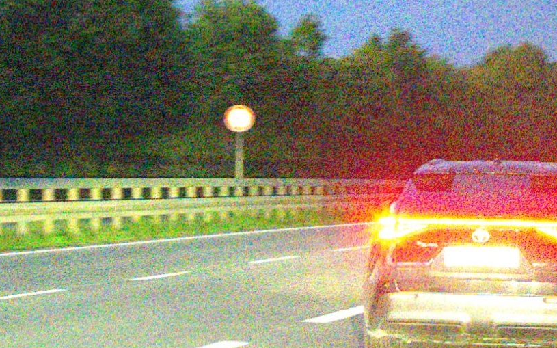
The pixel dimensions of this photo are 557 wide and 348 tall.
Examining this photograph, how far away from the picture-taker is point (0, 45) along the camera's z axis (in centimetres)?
7891

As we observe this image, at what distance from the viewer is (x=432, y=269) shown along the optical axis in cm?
1634

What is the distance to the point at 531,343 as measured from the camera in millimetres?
16661

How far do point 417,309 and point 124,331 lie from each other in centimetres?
400

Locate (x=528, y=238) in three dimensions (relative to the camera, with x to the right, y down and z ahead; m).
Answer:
(1.74, 0.44, 16.42)

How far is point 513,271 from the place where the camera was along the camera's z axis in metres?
16.3

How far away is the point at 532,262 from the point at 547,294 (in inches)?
14.7

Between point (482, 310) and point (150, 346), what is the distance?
312 centimetres

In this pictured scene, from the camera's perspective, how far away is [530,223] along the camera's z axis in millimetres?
16246

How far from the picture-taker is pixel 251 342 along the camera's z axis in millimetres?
19118

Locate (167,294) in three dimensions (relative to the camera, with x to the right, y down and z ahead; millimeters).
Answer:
(-1177, 1276, 24927)

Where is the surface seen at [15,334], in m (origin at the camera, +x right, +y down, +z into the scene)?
(-2.13, 1.30, 18.92)

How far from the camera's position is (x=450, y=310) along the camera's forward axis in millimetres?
16396

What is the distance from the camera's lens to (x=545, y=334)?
53.4 feet

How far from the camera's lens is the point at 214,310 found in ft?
73.7
